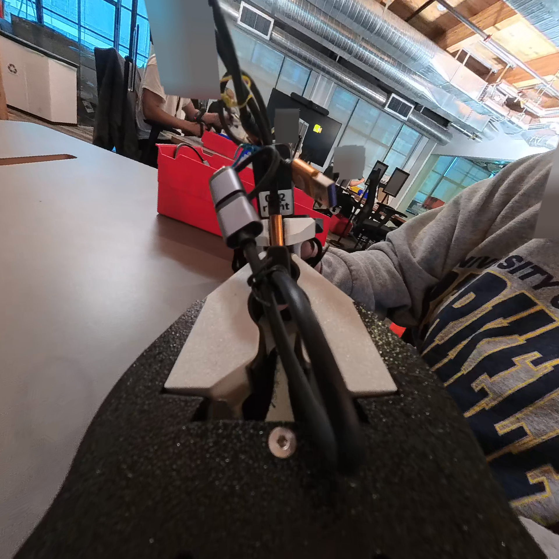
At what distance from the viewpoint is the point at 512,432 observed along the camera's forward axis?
19.8 cm

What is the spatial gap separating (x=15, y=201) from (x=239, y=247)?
34.0cm

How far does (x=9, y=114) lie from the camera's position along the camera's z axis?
2.73 meters

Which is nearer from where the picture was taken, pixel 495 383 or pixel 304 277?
pixel 304 277

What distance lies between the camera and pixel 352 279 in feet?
1.12

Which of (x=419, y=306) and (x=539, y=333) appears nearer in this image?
(x=539, y=333)

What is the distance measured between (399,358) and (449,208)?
36.6cm

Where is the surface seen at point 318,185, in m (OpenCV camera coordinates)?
(0.018, -0.042, 0.106)

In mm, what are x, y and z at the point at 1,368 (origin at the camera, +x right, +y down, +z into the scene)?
(-159, 51, 133)

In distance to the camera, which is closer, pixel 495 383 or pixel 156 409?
pixel 156 409

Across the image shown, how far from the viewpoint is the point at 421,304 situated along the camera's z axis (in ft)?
1.19

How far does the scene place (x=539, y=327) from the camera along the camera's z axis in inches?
8.52

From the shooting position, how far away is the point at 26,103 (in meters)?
2.99

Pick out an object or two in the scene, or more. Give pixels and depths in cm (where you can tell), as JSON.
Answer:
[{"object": "desk", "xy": [75, 272], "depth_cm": 21.5}, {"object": "grey connector", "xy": [233, 205], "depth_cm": 10.0}, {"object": "black cable", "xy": [302, 332]}, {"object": "copper plug", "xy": [277, 231], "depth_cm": 13.0}]

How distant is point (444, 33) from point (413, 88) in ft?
2.38

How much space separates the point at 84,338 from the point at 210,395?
15.9 centimetres

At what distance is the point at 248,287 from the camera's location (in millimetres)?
103

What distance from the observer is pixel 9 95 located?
293.8 centimetres
